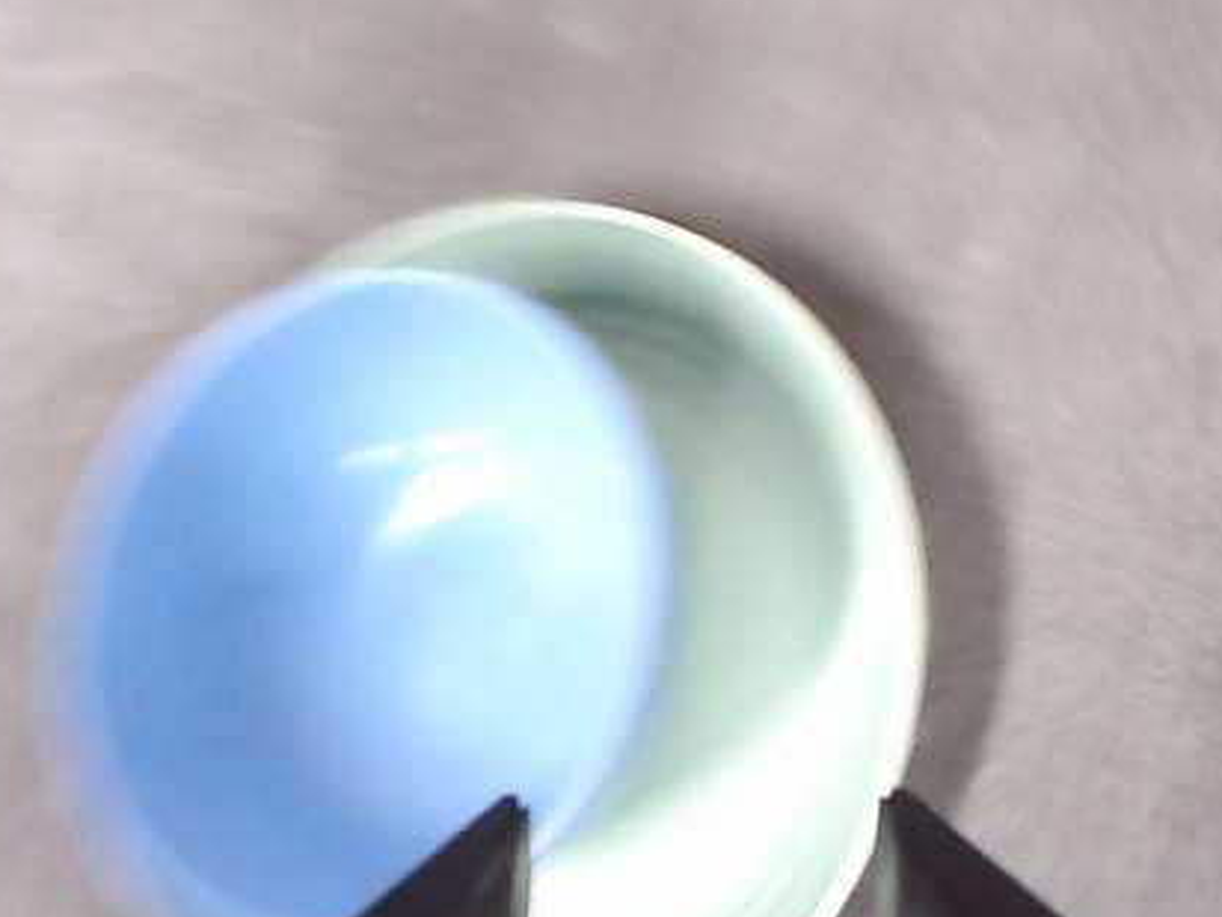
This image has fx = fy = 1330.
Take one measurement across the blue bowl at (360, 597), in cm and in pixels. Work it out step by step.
Actual span ≈ 13.5 cm
Opposite edges: (60, 734), (652, 457)
Span in the image = √((652 − 60)² + (734 − 457)²) = 654 px
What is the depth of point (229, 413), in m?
0.298
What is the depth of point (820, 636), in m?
0.274
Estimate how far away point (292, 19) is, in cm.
39.6
